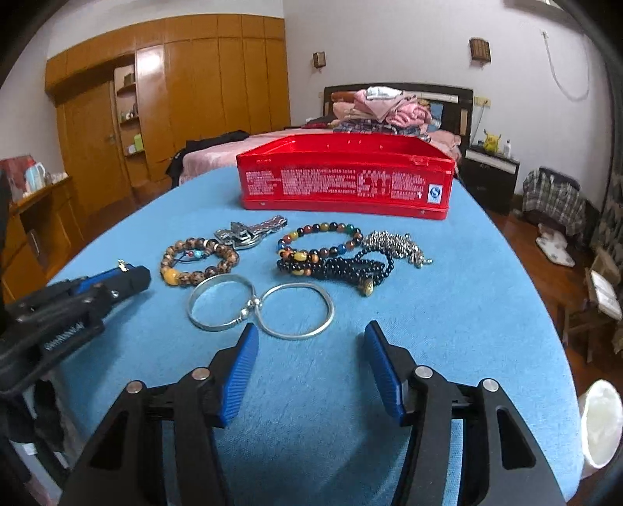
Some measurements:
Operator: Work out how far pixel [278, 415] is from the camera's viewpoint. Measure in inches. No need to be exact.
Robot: About 4 inches.
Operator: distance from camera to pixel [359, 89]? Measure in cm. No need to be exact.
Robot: About 227 centimetres.
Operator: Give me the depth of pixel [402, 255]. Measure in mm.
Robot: About 180 millimetres.
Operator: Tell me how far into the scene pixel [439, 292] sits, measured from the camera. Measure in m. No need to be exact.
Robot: About 0.15 metres.
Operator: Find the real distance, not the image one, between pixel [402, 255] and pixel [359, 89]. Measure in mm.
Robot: About 3021 millimetres.
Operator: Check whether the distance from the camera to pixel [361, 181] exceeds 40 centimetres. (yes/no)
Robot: No.
